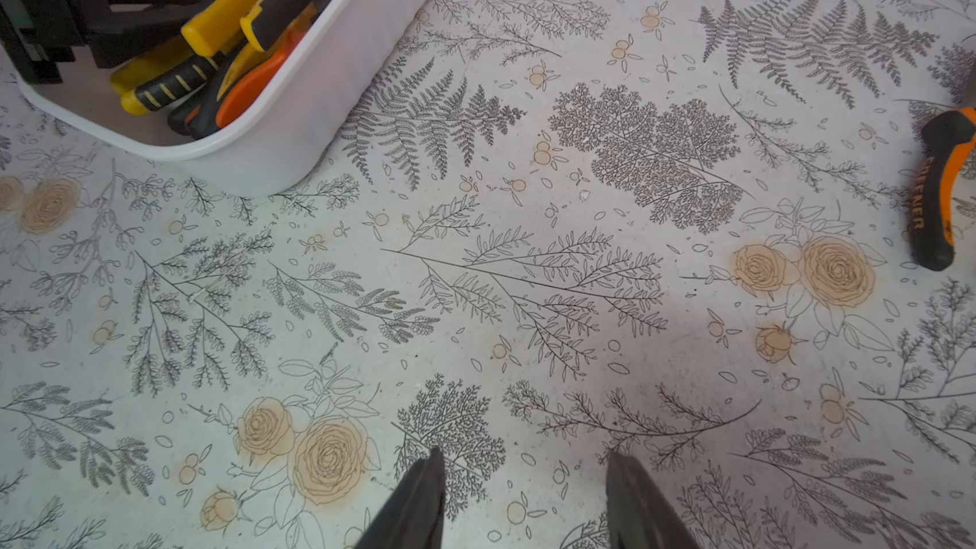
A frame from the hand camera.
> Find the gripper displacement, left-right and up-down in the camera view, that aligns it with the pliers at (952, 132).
right 242mm, up 52mm
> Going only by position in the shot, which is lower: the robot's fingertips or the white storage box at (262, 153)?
the robot's fingertips
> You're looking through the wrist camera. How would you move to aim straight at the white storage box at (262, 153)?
left 139mm, up 44mm
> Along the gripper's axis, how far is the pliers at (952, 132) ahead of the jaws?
approx. 166mm
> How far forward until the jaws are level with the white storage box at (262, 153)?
approx. 146mm
